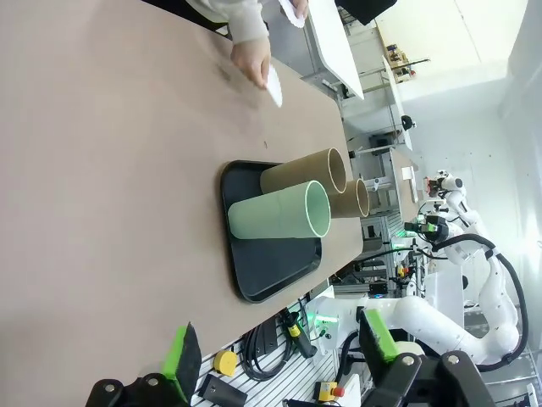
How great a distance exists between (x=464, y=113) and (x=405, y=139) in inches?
72.19

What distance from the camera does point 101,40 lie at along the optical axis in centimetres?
34.8

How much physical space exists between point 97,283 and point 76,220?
0.260 feet

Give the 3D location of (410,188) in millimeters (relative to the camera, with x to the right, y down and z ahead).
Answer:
(1316, -155, 2663)

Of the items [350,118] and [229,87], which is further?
[350,118]

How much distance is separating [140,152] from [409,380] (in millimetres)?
411

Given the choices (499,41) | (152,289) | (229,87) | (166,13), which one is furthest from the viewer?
(499,41)

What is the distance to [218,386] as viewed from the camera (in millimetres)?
593

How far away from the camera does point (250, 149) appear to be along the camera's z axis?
61.3 cm

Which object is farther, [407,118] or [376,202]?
[376,202]

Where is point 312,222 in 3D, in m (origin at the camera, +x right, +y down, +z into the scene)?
(0.071, 0.028, 0.497)

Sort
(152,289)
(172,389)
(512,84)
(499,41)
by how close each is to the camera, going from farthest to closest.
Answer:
(499,41), (512,84), (152,289), (172,389)

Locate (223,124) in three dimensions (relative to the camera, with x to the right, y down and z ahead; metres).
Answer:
(-0.085, -0.151, 0.555)

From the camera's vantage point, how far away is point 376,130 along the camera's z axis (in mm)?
4454

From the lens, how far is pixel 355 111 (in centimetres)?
398.9

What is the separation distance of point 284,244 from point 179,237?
0.933 ft

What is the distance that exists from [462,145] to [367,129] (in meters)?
1.862

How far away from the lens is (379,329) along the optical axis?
0.352 feet

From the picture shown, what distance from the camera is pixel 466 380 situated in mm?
68

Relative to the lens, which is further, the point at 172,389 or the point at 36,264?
the point at 36,264

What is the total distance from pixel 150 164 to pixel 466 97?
14.548ft

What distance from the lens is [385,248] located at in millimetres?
2300

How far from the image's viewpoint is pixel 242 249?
0.548m
